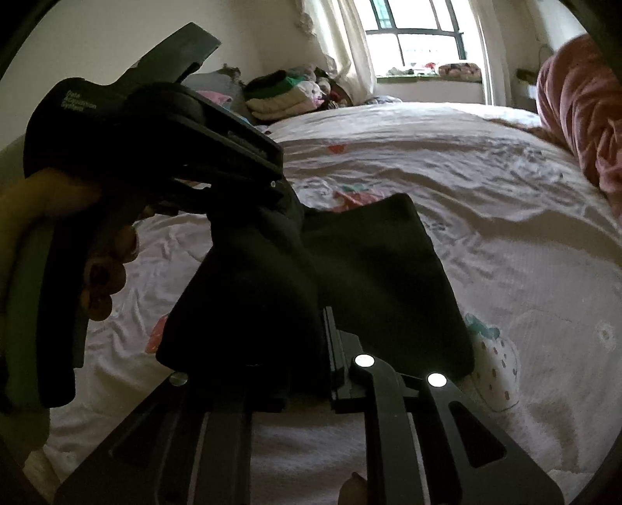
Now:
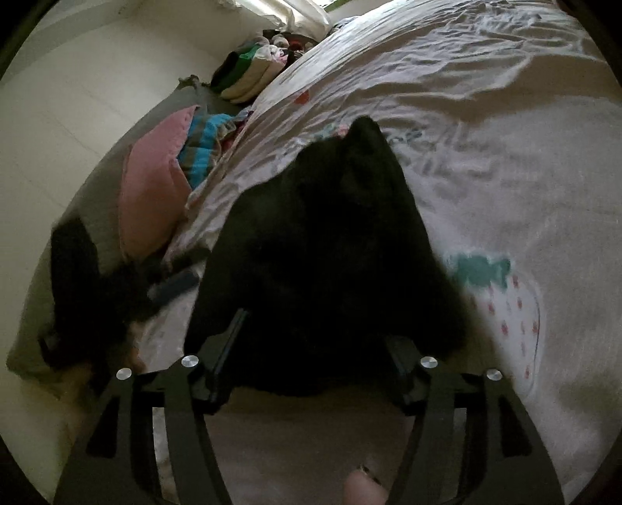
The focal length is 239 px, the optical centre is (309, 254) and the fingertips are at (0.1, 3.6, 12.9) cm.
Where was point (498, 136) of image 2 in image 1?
[502, 253]
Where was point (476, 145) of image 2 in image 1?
[484, 253]
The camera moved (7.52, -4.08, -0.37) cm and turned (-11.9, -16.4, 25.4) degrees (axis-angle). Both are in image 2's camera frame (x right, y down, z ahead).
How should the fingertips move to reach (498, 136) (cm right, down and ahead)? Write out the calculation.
In image 1: (502, 253)
Lens distortion: too large to triangulate
Estimated depth ~ 11.3 cm
Right of the camera ~ 13.4 cm
Down from the camera ~ -8.4 cm
From the fingertips = (right, down, depth) - fingertips = (13.4, -8.4, 11.3) - (0.1, 3.6, 12.9) = (13.3, -12.0, -1.6) cm
Between the fingers? no
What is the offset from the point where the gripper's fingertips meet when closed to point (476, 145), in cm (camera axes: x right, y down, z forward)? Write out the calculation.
In image 1: (484, 253)
Lens distortion: too large to triangulate
Estimated depth ~ 12.8 cm
Right of the camera ~ 12.1 cm
Down from the camera ~ -7.9 cm
From the fingertips = (right, down, depth) - fingertips = (12.1, -7.9, 12.8) - (0.1, 3.6, 12.9) = (12.0, -11.5, -0.1) cm
Between the fingers? no
